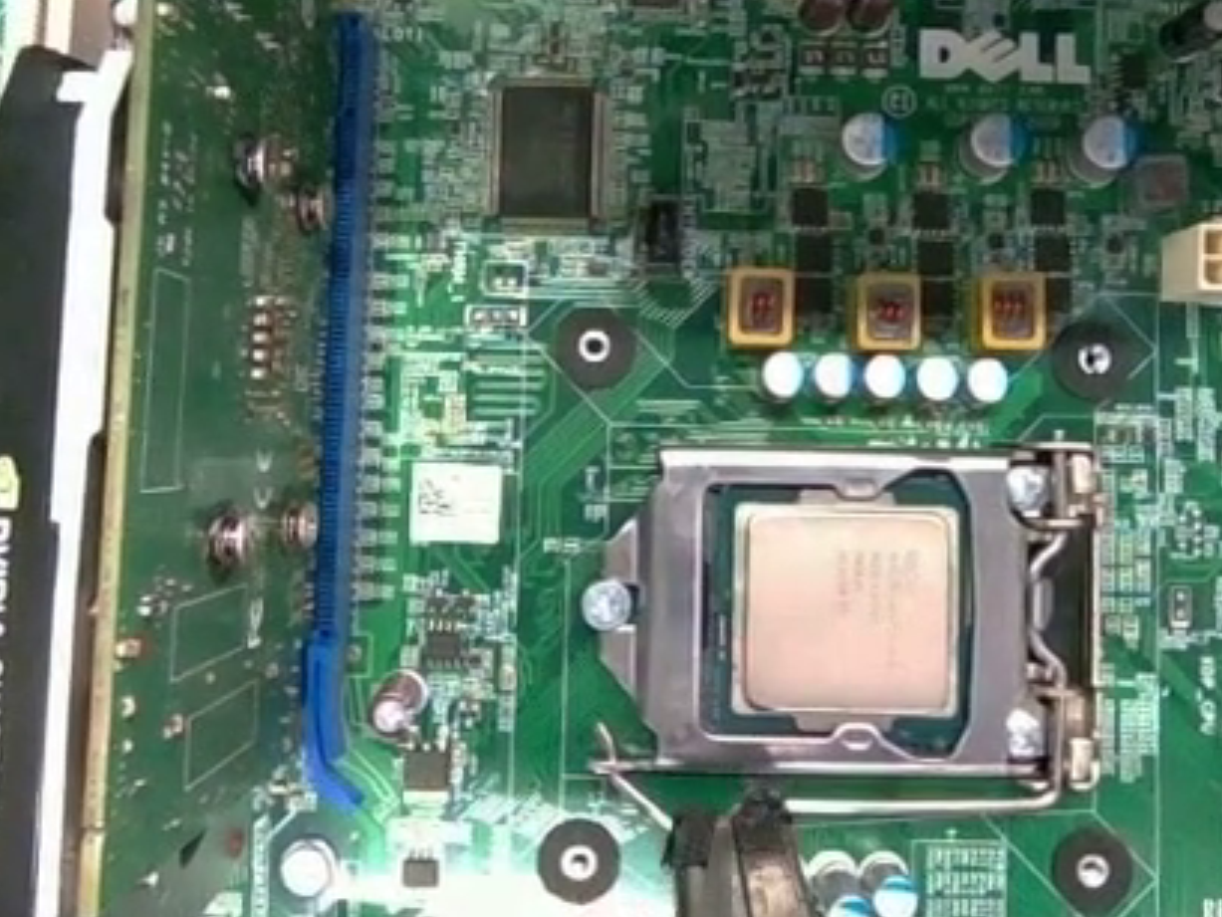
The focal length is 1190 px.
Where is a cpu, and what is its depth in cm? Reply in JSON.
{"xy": [855, 613], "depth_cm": 17.0}
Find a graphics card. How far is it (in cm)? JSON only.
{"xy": [7, 530], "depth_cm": 10.4}
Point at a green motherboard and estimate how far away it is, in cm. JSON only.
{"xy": [602, 52], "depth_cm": 18.1}
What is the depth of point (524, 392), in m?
0.18
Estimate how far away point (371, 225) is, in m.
0.18
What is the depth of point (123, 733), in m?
0.10
